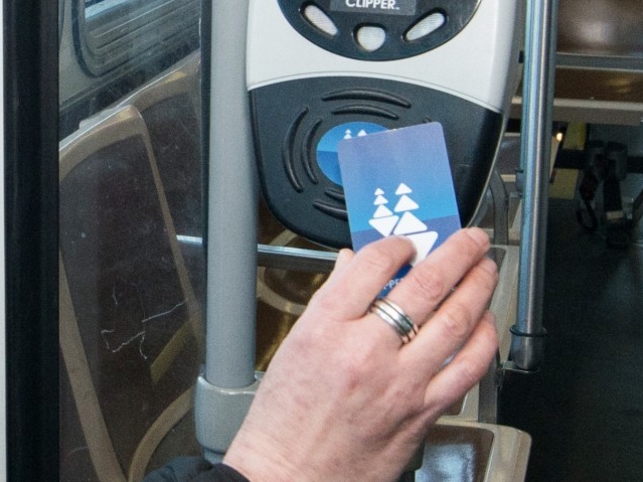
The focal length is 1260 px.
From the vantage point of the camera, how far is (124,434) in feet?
4.95

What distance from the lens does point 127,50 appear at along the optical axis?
1.54 metres

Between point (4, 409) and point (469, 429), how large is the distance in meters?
0.83

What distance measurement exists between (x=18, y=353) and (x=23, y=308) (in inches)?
1.6

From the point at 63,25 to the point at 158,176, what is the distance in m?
0.31

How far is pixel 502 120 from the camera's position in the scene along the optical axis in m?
0.82

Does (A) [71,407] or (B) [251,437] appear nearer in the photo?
(B) [251,437]

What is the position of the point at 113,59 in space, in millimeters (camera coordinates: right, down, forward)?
(-248, -216, 1497)

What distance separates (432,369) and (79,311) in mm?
634

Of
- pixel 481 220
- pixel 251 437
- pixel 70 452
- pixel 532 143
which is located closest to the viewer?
pixel 251 437

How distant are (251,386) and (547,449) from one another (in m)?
2.18

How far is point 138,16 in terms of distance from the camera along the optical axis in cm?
163

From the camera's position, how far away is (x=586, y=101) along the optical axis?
13.5ft

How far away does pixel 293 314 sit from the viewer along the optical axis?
7.51 ft

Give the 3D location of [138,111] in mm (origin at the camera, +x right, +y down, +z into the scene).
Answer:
(-224, -159, 1536)

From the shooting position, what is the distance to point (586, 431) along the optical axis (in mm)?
3150

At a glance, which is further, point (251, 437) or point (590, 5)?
point (590, 5)

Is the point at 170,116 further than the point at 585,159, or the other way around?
the point at 585,159

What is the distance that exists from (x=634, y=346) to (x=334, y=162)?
295 centimetres

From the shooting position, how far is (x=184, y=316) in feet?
5.34

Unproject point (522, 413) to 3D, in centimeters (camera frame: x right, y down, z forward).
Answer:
(51, 44, 324)

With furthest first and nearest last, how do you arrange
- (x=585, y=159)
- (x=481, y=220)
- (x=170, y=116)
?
(x=585, y=159) → (x=481, y=220) → (x=170, y=116)

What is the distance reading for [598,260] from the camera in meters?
4.29
